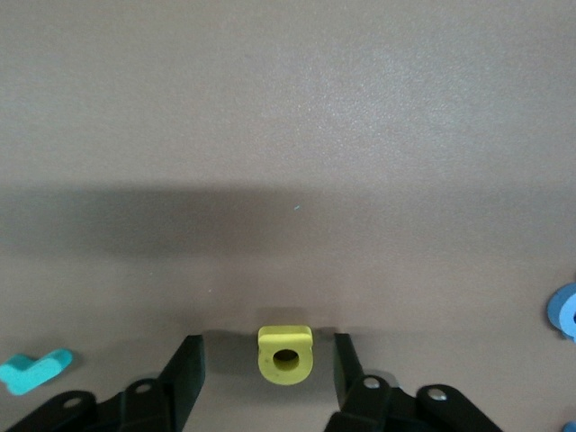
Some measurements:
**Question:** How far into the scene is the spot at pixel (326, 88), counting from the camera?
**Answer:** 0.142 m

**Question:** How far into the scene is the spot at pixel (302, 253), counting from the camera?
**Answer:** 0.153 m

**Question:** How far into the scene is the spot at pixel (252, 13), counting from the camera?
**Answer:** 0.137 m

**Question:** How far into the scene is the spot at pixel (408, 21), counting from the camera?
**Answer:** 0.139 m

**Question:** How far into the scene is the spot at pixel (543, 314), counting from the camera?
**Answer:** 0.162 m

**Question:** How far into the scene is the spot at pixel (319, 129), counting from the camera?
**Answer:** 0.145 m

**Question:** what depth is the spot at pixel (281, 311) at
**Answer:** 0.157 m

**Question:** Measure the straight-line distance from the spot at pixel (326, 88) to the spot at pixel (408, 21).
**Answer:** 0.042 m

